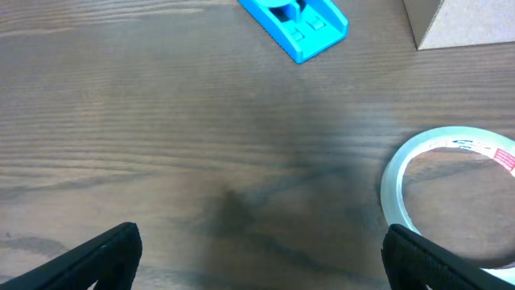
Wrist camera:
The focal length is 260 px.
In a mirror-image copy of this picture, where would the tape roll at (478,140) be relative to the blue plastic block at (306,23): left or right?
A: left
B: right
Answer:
A
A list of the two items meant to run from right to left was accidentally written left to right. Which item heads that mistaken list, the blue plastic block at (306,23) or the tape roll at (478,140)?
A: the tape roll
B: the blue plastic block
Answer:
B
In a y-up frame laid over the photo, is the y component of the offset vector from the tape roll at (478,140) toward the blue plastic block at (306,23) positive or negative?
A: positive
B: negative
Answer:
A
